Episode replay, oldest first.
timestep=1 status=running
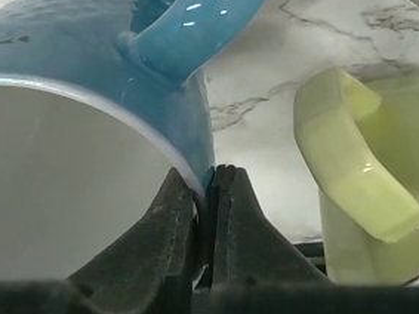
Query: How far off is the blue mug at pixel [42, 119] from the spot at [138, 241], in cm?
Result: 9.3 cm
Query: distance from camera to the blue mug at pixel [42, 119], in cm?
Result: 17.8 cm
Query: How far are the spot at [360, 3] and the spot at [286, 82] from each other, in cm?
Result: 4.3 cm
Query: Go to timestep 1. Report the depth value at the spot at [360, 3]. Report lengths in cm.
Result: 21.4 cm
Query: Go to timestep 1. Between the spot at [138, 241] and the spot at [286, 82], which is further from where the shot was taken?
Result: the spot at [286, 82]
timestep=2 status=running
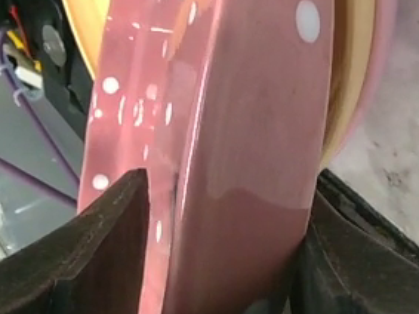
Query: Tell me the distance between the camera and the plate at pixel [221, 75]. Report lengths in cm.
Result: 9.3 cm
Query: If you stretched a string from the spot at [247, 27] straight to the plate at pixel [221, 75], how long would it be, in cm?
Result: 1.0 cm
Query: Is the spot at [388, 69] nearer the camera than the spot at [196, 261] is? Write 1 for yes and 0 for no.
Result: 0
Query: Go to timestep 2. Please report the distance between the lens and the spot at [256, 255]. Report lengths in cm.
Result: 10.5 cm
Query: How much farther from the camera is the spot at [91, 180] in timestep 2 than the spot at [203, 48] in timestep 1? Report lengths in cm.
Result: 12.3 cm
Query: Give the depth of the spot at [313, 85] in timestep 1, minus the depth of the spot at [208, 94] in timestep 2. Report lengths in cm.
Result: 6.6 cm
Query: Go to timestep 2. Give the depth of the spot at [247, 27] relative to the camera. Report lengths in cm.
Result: 9.5 cm
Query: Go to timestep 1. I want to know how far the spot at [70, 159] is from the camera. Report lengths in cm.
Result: 18.2 cm
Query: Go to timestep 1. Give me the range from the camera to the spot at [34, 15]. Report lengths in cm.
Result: 13.6 cm
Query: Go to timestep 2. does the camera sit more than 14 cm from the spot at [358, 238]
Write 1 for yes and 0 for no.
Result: 0
